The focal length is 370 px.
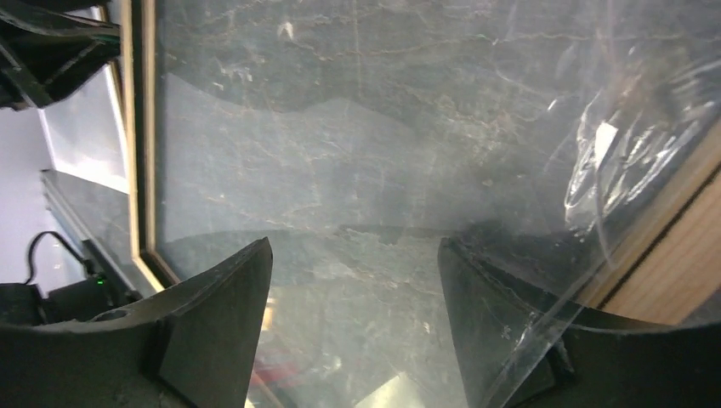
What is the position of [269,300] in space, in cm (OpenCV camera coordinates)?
(-6.1, 6.5, 25.2)

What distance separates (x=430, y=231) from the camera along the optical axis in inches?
6.17

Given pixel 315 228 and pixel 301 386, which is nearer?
pixel 315 228

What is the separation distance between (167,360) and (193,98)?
0.752ft

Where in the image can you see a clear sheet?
(383, 127)

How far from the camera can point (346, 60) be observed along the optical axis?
0.164 m

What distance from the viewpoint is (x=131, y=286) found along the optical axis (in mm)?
454

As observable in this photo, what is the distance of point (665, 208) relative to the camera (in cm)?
10.3

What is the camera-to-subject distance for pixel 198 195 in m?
0.283

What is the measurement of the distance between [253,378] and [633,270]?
0.278m

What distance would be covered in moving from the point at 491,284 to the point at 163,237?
33.3 centimetres

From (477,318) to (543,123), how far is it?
6.7 cm

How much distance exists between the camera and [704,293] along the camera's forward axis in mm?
89

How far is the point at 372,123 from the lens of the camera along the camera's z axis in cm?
16.3

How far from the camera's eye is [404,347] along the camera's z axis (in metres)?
0.182

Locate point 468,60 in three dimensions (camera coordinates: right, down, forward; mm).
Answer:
(39, -51, 130)

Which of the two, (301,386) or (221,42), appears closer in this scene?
(221,42)

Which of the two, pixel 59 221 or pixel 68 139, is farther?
pixel 59 221
